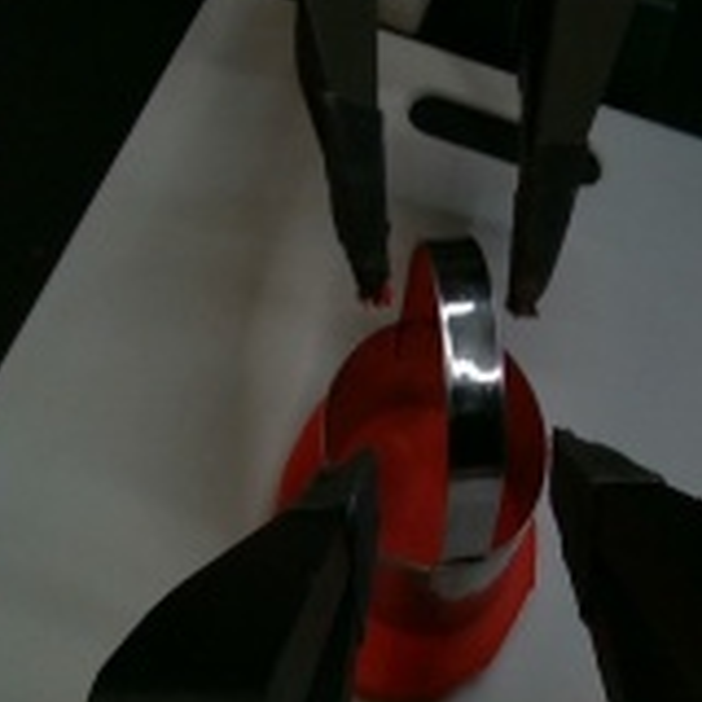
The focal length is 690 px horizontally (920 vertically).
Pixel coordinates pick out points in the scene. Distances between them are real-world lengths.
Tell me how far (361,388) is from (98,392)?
0.100m

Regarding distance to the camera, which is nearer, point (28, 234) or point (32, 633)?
point (32, 633)

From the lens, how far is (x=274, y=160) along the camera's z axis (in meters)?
0.280

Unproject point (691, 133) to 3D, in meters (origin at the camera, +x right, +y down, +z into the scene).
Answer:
(0.155, -0.075, 0.301)

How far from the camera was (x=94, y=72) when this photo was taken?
298 mm

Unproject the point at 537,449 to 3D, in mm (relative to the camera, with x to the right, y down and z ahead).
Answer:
(47, 19, 170)

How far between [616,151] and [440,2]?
0.102 metres

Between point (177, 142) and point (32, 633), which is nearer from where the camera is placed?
point (32, 633)

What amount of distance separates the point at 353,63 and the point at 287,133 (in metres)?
0.134

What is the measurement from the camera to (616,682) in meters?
0.109

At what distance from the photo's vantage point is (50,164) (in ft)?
0.898

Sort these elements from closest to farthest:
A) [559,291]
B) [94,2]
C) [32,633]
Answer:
1. [32,633]
2. [559,291]
3. [94,2]

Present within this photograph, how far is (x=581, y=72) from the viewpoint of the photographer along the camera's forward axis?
156 mm

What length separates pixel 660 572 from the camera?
8.8 cm

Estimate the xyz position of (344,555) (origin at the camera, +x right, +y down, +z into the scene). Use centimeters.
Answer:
(-0.1, 2.4, 10.9)

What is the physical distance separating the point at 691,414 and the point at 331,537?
0.180 metres

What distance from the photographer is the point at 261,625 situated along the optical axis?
8.2 cm

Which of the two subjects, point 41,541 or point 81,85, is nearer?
point 41,541

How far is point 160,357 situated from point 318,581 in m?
0.157

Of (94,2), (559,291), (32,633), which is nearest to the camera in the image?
(32,633)

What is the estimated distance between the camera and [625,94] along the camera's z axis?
1.023 feet

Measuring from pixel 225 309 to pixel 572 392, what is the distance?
12.4cm

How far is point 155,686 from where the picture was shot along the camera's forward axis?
0.243 feet
